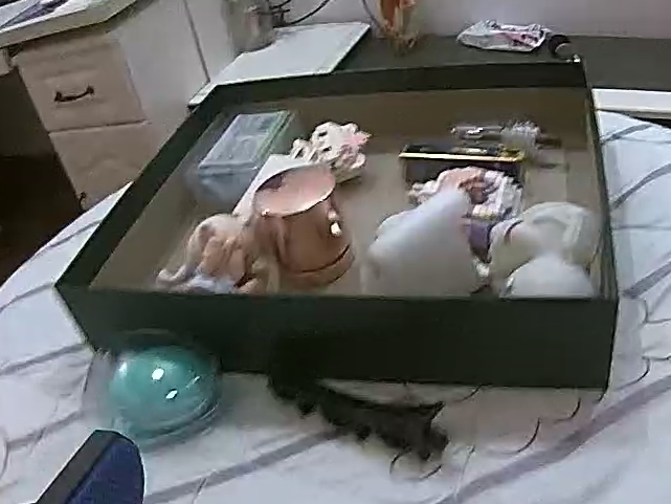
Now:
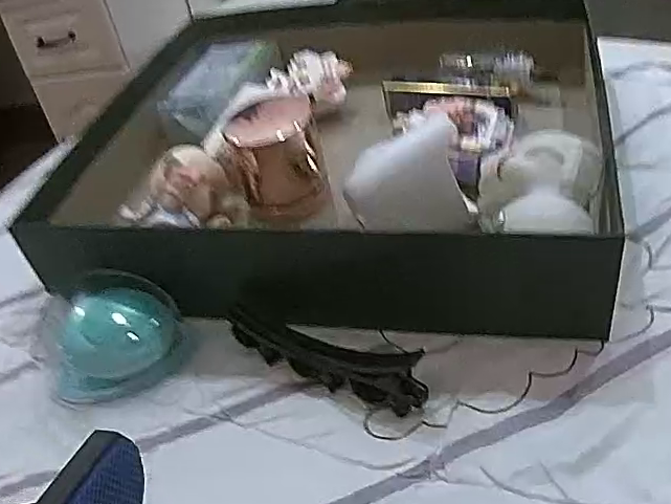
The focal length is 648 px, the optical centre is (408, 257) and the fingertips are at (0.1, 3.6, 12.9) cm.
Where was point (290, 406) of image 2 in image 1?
[322, 452]
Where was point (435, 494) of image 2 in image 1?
out of view
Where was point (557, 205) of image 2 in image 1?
[560, 270]
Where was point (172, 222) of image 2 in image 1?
[208, 286]
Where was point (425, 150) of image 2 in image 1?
[440, 220]
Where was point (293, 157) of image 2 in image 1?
[319, 224]
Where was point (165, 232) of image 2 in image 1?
[202, 295]
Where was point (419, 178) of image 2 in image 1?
[435, 247]
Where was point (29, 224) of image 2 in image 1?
[74, 287]
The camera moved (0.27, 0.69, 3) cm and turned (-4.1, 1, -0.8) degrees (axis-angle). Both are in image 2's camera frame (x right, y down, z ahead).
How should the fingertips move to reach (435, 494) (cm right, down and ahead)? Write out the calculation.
In image 1: out of view, so can't triangulate
Depth by eye ≈ 21.3 cm
Right of the camera ≈ 1.0 cm
Down from the camera ≈ 8.2 cm
Offset = (right, down, depth) - fingertips = (1.0, 8.2, 21.3) - (0.1, 3.6, 12.9) = (0.9, 4.6, 8.4) cm
Would closing now pinch that exact spot? no
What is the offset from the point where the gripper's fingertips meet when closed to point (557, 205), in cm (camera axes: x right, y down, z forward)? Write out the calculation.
In image 1: (560, 270)
Lens distortion: small
With the camera's turn undone = (560, 270) rotated by (4.1, -1, 0.8) degrees = (548, 226)
Shift in y = 226 - 205 = 21 px
Pixels from centre = 226 - 257 = -31 px
Depth = (focal length * move down - pixels from centre * move ahead) / shift = (648 * 0.69 - (-31) * 3) / 21 = (447.12 - (-93)) / 21 = 540.12 / 21 = 25.7 cm
Right of the camera = (x - centre x) * depth / focal length = (557 - 408) * 25.7 / 648 = 5.9 cm
Down from the camera = (y - centre y) * depth / focal length = (205 - 257) * 25.7 / 648 = -2.1 cm
Offset = (right, down, depth) - fingertips = (5.9, -2.1, 25.7) - (0.1, 3.6, 12.9) = (5.8, -5.7, 12.8) cm
Would closing now pinch that exact spot? no
